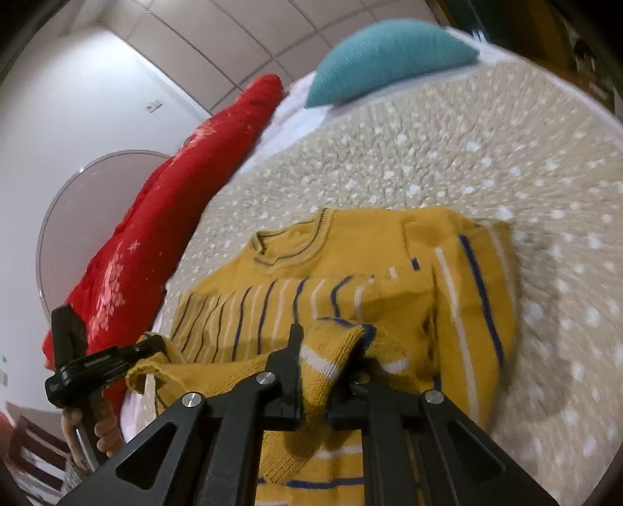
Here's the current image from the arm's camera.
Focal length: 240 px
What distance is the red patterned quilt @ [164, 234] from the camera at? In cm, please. 53.3
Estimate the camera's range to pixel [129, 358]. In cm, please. 24.0
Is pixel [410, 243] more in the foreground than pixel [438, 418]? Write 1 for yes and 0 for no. 0
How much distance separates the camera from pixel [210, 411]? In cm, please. 6.3
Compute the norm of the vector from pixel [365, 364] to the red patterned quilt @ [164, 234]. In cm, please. 60.7
